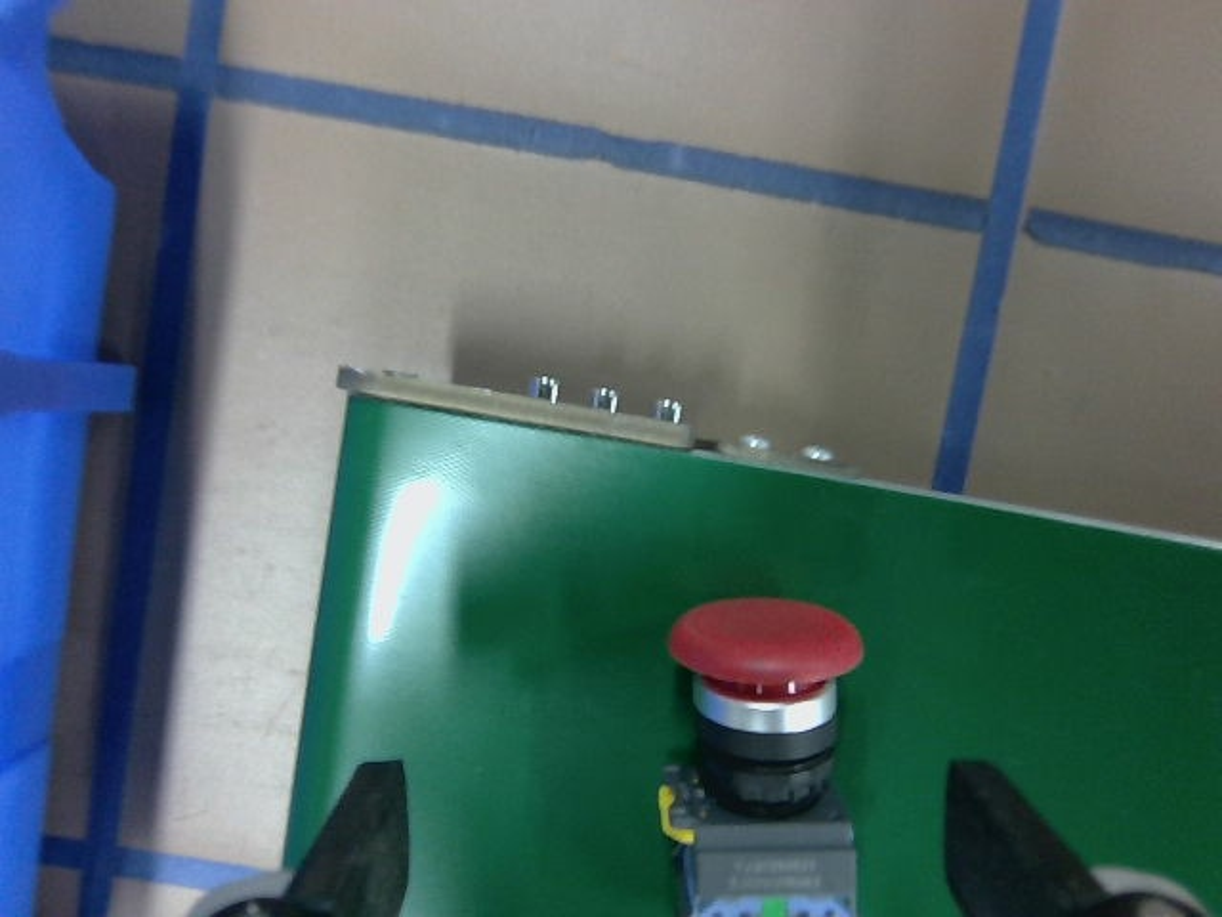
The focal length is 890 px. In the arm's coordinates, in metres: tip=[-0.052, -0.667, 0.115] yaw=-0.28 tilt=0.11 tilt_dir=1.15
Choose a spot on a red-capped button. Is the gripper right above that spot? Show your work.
Red-capped button: pixel (764, 660)
Where the gripper would land: (668, 708)
Error right in the image: about 0.020 m
Error up in the image: about 0.015 m
Image right, in the arm's axes = (cos(yaw), sin(yaw)) = (cos(-0.28), sin(-0.28)) = (0.961, -0.276)
Image up, in the arm's axes = (-sin(yaw), cos(yaw)) = (0.276, 0.961)
Move = error right * image right + error up * image up = 0.020 * (0.961, -0.276) + 0.015 * (0.276, 0.961) = (0.023, 0.009) m
New position = tip + move = (-0.052, -0.667) + (0.023, 0.009) = (-0.029, -0.658) m
Length of the move = sqrt(0.023^2 + 0.009^2) = 0.025 m
Lined up (within 0.02 m)? 0.025 >= 0.02, so no
